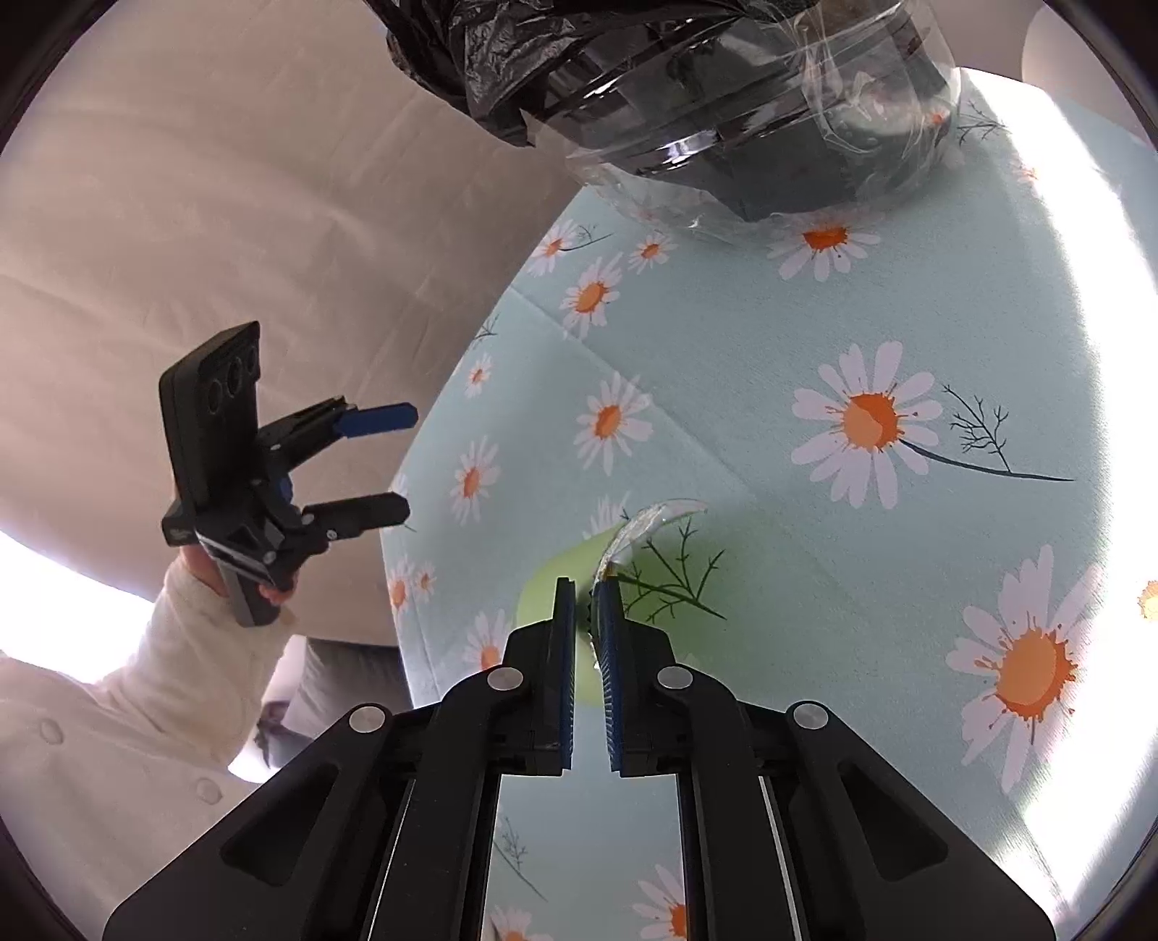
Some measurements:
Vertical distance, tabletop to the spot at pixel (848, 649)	0 inches
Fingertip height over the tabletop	2 inches
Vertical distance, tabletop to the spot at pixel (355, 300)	4 inches
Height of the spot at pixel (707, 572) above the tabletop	0 inches
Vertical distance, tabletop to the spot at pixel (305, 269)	7 inches
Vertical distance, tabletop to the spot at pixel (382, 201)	6 inches
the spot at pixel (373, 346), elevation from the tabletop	2 inches
